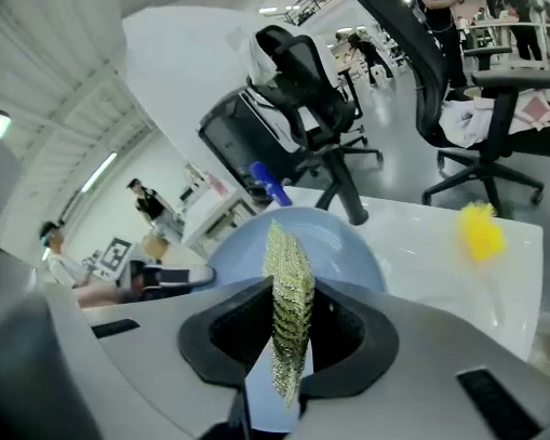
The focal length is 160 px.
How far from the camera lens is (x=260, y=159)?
141.8 centimetres

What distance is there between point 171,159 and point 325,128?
4.010 m

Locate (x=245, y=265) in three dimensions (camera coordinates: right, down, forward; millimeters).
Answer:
(-46, 71, 254)

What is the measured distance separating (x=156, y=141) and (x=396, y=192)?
4755mm

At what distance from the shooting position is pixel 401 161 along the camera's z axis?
3.209ft

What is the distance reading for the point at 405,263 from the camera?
0.227 m

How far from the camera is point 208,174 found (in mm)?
955

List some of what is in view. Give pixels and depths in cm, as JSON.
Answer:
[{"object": "plate", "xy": [310, 248], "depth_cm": 22.5}, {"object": "scrubber", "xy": [290, 305], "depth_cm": 8.3}]

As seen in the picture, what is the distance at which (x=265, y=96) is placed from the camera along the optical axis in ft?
3.116

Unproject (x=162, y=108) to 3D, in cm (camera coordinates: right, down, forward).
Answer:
(-119.8, -109.6, 129.0)

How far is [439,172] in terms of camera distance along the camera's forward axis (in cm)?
71.8

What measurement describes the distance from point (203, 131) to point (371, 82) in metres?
3.817

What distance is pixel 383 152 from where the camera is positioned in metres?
1.149

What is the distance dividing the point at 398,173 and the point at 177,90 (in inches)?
88.99

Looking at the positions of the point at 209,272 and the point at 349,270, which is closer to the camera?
the point at 349,270

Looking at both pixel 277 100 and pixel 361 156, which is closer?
pixel 277 100

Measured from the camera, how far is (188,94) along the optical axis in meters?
1.381

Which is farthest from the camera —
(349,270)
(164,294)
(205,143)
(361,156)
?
(205,143)
